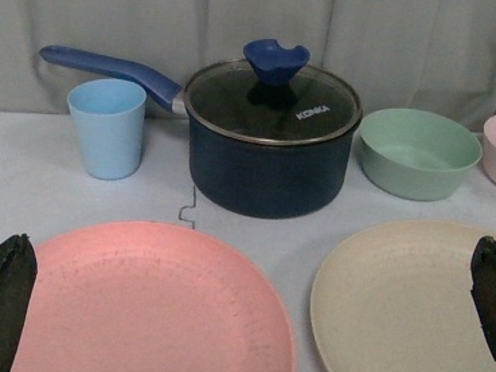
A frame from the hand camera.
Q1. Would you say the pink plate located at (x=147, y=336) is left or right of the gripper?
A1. left

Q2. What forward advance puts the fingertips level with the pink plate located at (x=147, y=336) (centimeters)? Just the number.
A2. 18.1

